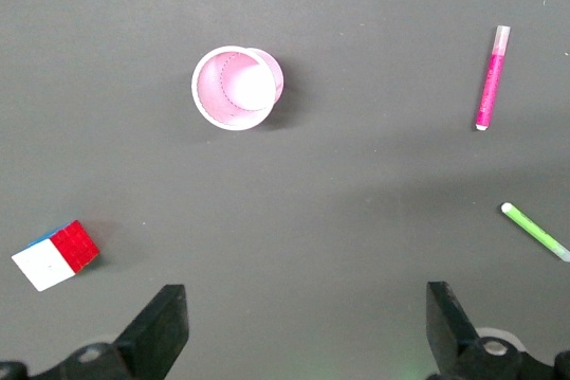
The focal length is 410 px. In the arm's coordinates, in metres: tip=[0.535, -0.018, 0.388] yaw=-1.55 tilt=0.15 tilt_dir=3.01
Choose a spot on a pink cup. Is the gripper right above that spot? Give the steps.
Pink cup: at (236, 87)
Spot straight below the gripper: (333, 131)
Error right in the image ≈ -0.125 m
Error up in the image ≈ 0.062 m
Image right, in the arm's axes = (cos(yaw), sin(yaw)) = (cos(-1.55), sin(-1.55)) = (0.021, -1.000)
Image up, in the arm's axes = (-sin(yaw), cos(yaw)) = (1.000, 0.021)
Move = error right × image right + error up × image up = -0.125 × (0.021, -1.000) + 0.062 × (1.000, 0.021) = (0.059, 0.126) m
Target = tip + move = (0.535, -0.018) + (0.059, 0.126) = (0.594, 0.108) m
Distance to move = √(0.059² + 0.126²) = 0.139 m
Lined up (within 0.02 m)? 0.139 ≥ 0.02, so no
